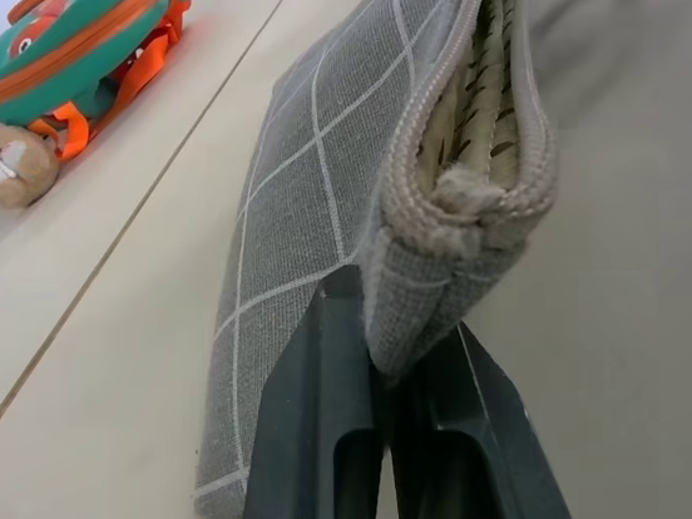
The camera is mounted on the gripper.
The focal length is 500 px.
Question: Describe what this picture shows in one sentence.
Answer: A dark gripper holds the end of a grey fabric pouch with an open zip above a pale surface, with a colourful bag and part of a brown plush-looking item in the corner.

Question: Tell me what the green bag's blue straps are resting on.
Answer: The straps are orange, not blue; they rest on a pale surface

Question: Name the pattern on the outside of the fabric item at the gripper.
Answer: White grid lines

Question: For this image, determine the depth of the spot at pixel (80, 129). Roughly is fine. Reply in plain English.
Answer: 0.44 metres, roughly.

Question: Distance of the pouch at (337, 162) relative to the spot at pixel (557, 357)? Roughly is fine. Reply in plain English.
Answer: Straight line: 0.07 metres.

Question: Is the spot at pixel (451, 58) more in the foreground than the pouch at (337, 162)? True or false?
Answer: true

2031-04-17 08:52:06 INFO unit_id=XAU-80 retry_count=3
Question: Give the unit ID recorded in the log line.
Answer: The unit ID is XAU-80.

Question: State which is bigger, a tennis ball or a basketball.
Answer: A basketball

